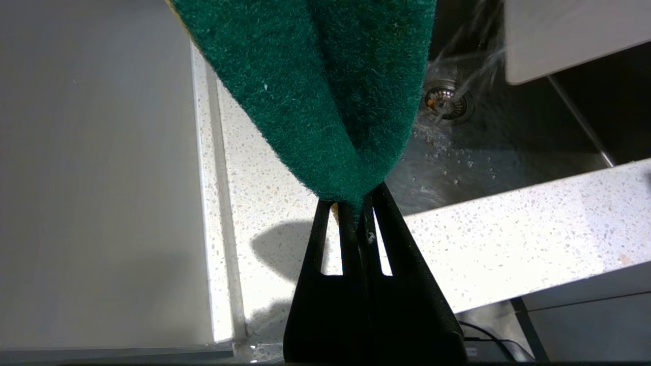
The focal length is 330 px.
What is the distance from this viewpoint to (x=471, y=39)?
70.6cm

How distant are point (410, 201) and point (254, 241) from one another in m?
0.340

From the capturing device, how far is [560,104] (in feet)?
2.240

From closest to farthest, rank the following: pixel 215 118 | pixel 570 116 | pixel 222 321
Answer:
pixel 222 321 → pixel 215 118 → pixel 570 116

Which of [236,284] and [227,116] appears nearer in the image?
[236,284]

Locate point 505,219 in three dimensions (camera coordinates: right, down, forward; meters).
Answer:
(0.186, 0.033, 0.344)

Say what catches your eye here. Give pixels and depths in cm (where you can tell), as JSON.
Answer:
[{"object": "folded green sponge", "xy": [316, 91]}, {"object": "drain", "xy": [446, 101], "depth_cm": 69.6}]

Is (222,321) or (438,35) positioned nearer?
(222,321)

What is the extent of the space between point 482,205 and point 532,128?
0.419 metres

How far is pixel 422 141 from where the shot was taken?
2.148 ft

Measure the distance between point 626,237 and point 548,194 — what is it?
80 millimetres

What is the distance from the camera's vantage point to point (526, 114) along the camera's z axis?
677mm

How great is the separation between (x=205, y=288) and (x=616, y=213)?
1.370 feet

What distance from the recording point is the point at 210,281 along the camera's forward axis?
0.889 feet

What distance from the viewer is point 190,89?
369 mm

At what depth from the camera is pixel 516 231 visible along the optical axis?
0.337 meters

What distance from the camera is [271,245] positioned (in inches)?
13.26

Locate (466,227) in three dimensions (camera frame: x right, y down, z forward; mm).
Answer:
(142, 41, 337)
